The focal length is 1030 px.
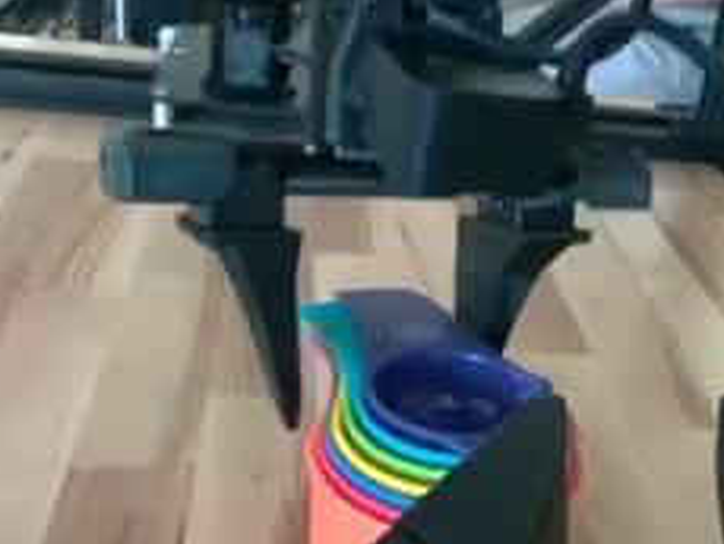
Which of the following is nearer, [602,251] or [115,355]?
[115,355]

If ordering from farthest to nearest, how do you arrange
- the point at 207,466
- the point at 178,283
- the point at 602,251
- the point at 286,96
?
1. the point at 286,96
2. the point at 602,251
3. the point at 178,283
4. the point at 207,466

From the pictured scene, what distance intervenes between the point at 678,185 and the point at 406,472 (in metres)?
0.51

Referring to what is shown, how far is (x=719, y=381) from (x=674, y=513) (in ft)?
0.38

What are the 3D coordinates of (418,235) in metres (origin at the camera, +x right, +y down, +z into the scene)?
(0.035, -0.021, 0.608)

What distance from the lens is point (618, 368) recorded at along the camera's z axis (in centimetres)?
48.3

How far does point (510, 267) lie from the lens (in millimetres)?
357

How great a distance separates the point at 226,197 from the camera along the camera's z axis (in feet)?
1.05

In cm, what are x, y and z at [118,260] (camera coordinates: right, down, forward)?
(-11.9, -0.6, 55.0)

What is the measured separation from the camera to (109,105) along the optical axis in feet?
2.46

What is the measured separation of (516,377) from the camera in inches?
12.96

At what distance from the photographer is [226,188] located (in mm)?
320

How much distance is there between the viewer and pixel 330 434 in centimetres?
31.3

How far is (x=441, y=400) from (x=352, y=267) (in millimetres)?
240

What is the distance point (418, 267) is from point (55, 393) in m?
0.21

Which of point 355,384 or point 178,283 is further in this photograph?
point 178,283

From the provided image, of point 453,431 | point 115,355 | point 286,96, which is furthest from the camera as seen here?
point 286,96

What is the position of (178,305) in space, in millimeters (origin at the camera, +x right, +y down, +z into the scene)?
(-84, 16, 513)

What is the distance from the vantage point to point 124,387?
1.457ft

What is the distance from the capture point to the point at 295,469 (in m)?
0.40

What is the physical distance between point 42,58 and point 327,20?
51.3 cm

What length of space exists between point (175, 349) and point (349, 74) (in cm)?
20.1
